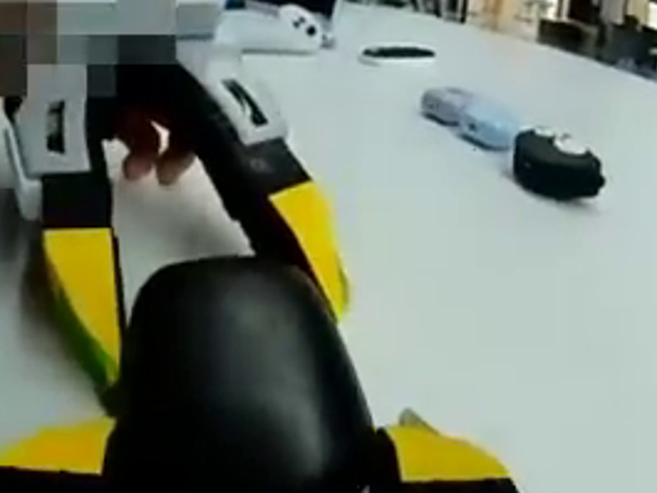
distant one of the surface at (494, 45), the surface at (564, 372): surface at (494, 45)
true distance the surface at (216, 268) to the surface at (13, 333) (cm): 8.5
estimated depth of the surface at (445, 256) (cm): 22.9
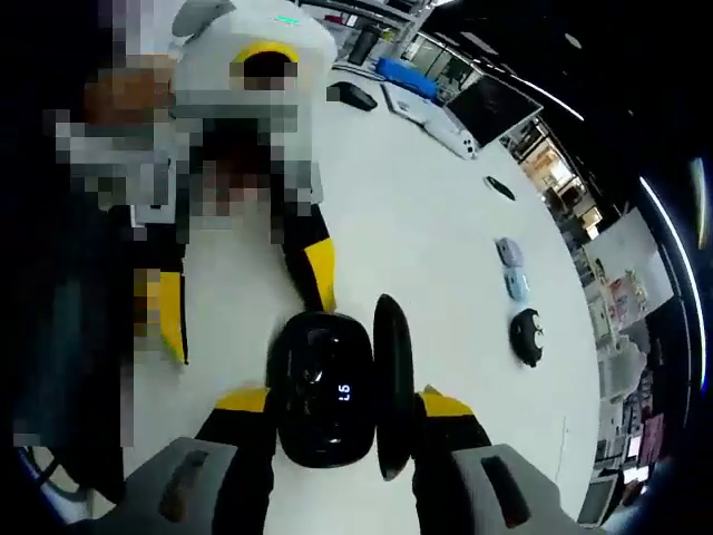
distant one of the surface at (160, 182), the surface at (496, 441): surface at (496, 441)
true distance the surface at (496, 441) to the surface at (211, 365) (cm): 26.0
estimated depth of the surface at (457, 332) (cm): 19.7
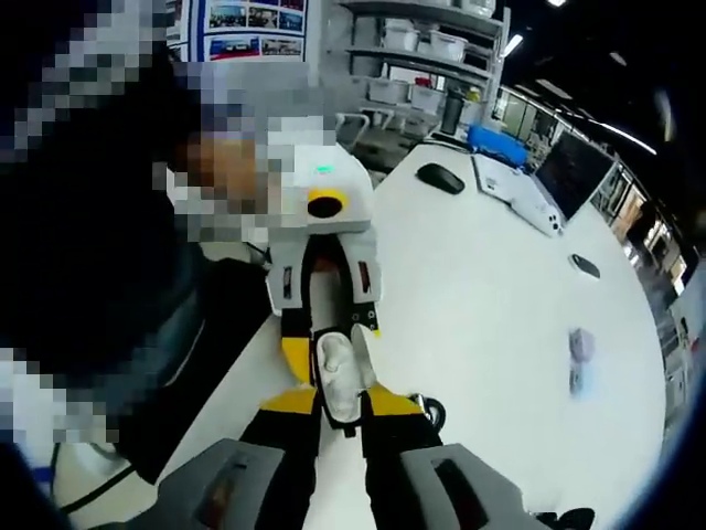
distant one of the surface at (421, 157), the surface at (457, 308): surface at (421, 157)
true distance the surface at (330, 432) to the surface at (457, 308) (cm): 17.6
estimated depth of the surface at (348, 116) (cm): 125.7
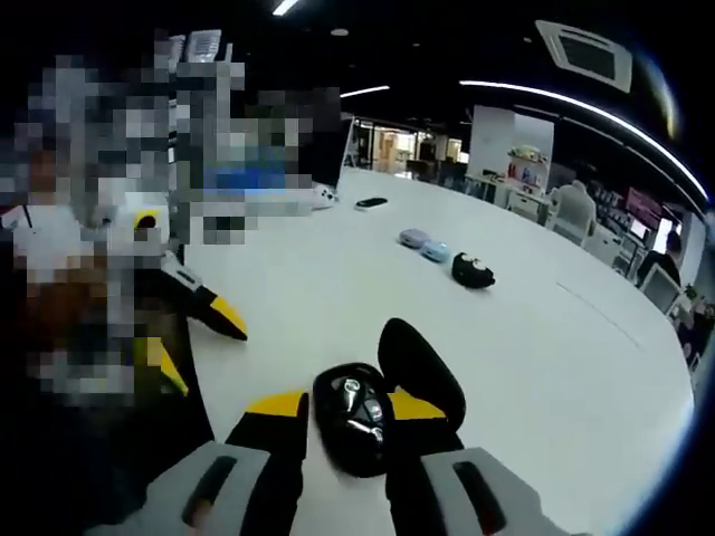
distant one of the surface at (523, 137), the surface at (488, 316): surface at (523, 137)
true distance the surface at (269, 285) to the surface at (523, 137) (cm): 419.0
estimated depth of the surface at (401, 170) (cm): 507.3
